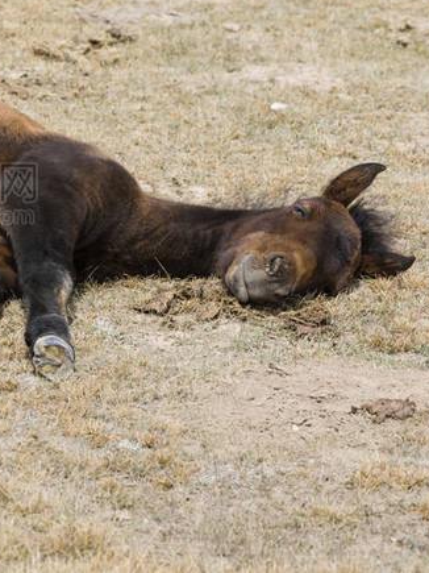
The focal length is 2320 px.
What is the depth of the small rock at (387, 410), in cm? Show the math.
Edge pixels: (351, 413), (415, 404)
Real size ≈ 28.6 cm
Apparent size = √((415 - 351)² + (413 - 404)²) = 65 px
Distance from the camera = focal length · real size / apparent size = 2320 · 28.6 / 65 = 1020.8 cm
